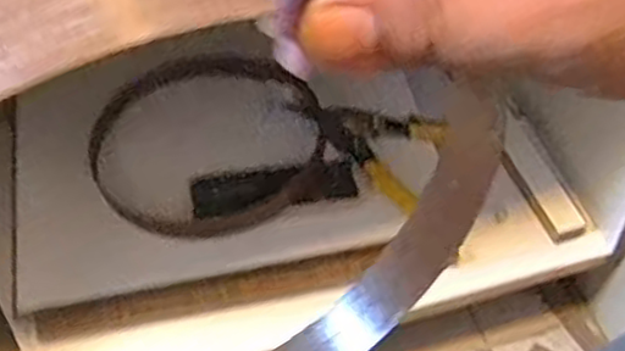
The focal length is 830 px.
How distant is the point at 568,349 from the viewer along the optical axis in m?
0.959

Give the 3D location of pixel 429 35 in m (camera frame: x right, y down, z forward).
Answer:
(0.026, -0.031, 0.194)

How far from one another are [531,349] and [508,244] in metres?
0.151

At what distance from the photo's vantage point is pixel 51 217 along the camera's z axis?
88.4cm

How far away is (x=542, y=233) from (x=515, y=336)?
0.154 m

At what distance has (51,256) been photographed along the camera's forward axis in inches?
34.32

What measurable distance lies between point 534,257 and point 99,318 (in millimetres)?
462

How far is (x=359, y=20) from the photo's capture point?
196 millimetres

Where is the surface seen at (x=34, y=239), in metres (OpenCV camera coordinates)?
(-0.295, 0.069, 0.877)

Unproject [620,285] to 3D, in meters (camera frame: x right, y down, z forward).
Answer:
(0.344, 0.124, 0.932)

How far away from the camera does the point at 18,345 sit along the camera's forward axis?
2.746ft

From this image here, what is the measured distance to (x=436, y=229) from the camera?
35.5cm

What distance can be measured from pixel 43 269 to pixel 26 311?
4.7 cm

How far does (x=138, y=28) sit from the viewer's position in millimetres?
169

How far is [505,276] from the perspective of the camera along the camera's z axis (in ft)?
2.871

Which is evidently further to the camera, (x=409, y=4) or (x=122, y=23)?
(x=409, y=4)

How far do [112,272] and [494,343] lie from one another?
0.448 metres

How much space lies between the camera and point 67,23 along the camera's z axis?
17.1 cm

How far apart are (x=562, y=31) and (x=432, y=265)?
0.180 metres
